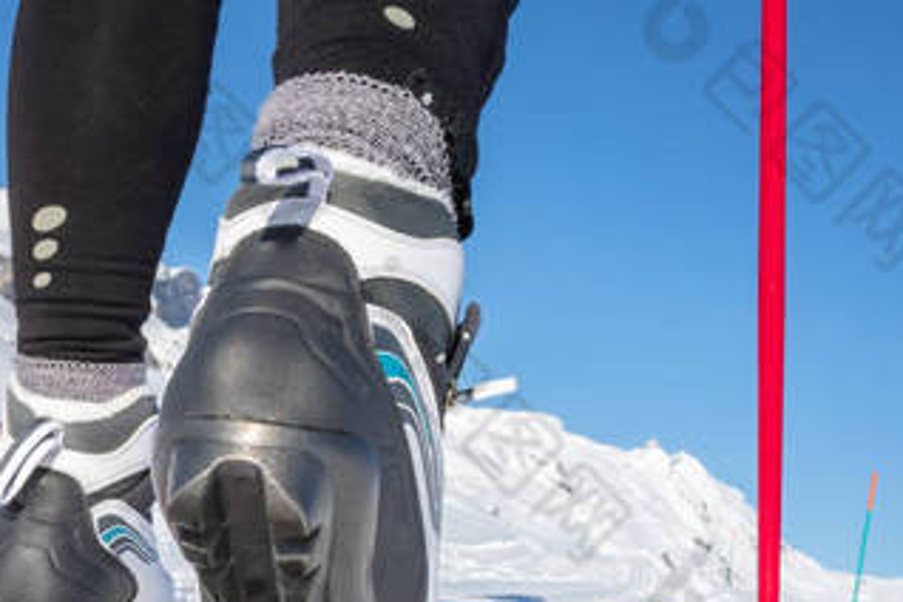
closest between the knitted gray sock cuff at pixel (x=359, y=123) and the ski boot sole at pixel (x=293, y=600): ski boot sole
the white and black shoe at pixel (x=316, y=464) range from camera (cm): 51.6
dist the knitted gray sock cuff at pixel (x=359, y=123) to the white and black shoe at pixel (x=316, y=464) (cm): 16.9
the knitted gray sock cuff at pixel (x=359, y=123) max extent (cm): 8.2
